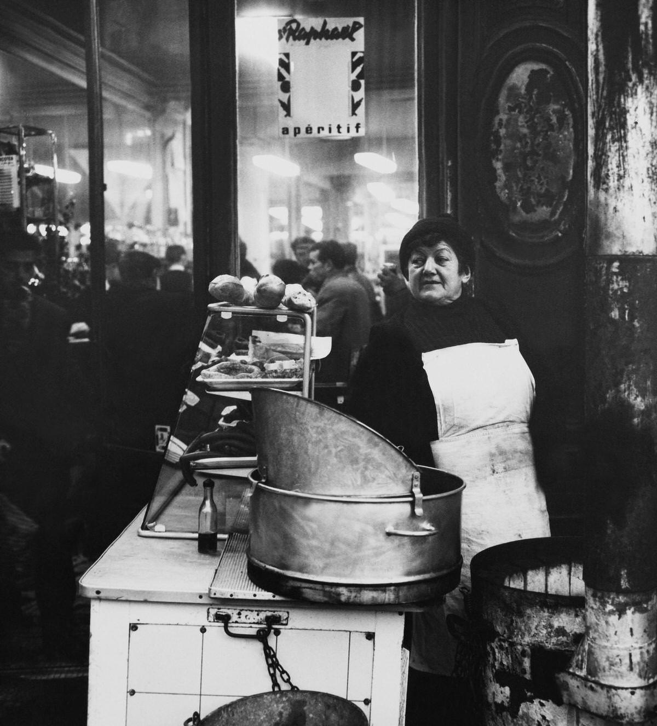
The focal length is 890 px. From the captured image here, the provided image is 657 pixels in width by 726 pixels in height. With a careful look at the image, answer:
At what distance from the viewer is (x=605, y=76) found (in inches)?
91.7

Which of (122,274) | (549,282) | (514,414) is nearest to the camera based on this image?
(514,414)

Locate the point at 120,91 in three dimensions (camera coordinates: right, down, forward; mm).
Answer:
(-1439, -1878, 6129)

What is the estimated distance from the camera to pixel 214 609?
264 centimetres

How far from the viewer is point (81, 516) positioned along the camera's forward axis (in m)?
5.20

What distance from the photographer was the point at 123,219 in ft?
30.5

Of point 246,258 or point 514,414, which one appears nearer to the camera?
point 514,414

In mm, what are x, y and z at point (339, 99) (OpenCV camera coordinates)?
(60, -1487, 5004)

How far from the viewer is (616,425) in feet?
7.85

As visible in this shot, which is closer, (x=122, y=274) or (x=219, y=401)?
(x=219, y=401)

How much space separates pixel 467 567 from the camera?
3.65 metres

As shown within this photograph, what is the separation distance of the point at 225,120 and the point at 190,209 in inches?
27.3

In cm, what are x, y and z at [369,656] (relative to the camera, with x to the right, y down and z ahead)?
(12, 87, 264)

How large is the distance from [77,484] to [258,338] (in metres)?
2.29

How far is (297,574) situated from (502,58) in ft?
10.7

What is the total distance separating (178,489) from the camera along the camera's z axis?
3.30 metres

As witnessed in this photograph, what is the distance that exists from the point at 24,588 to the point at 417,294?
9.49 feet

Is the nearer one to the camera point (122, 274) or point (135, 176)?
point (122, 274)

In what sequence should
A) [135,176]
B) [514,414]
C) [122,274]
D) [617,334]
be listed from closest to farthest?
[617,334] < [514,414] < [122,274] < [135,176]

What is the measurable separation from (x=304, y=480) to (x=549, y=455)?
8.45 feet

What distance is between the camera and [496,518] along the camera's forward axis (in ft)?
12.1

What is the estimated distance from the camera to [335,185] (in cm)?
518

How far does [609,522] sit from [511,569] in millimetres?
861
